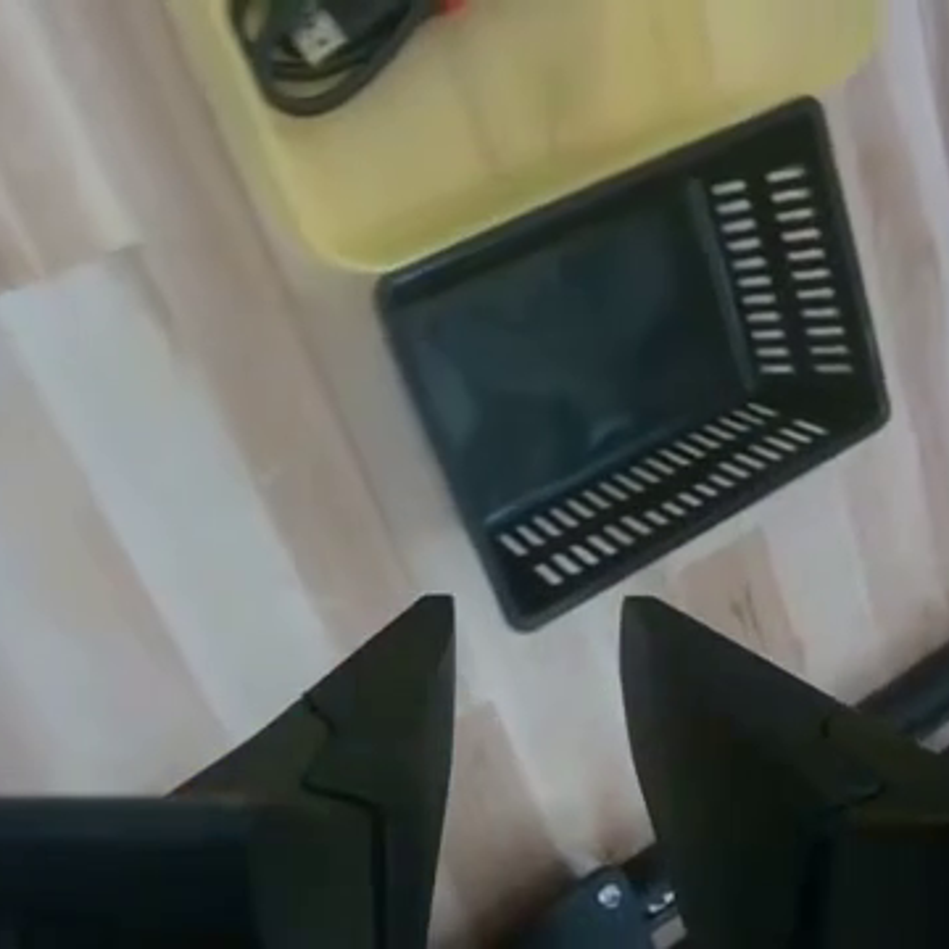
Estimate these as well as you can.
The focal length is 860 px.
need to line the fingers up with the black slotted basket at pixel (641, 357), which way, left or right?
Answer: right
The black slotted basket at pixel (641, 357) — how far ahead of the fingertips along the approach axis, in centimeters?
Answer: 21.4
